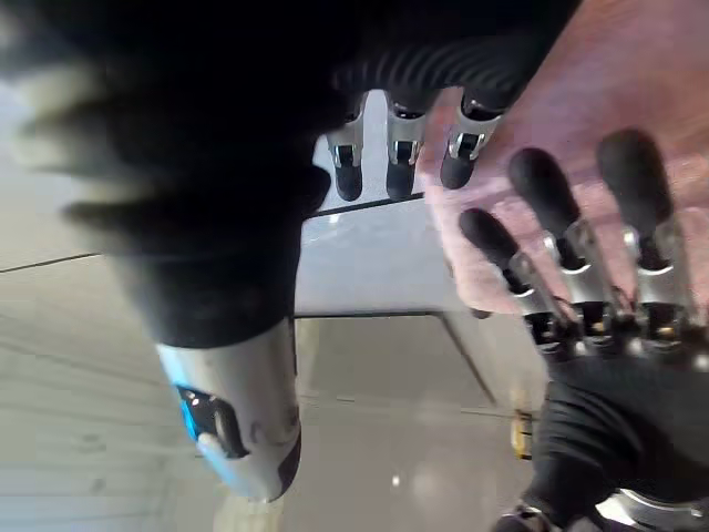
**What's the spatial distance between the point at x=643, y=208 and the point at x=648, y=55?
Options: 68 millimetres | 48 millimetres**
68 millimetres

**What's the spatial distance between the point at x=274, y=431 and the point at x=679, y=444?
Options: 166 millimetres | 79 millimetres**
166 millimetres

**What's the spatial distance between the point at x=582, y=511 and the point at x=315, y=169?
Options: 190 millimetres | 308 millimetres**
190 millimetres

**i need the depth for the point at x=679, y=444
Options: 134 millimetres | 282 millimetres | 64 millimetres**
134 millimetres

**How far back from the lens is the point at x=643, y=208?
Options: 109 millimetres | 77 millimetres**
109 millimetres

**The point at x=274, y=431 vs the point at x=315, y=169: is the first one nearer the camera?
Options: Yes | No**
No

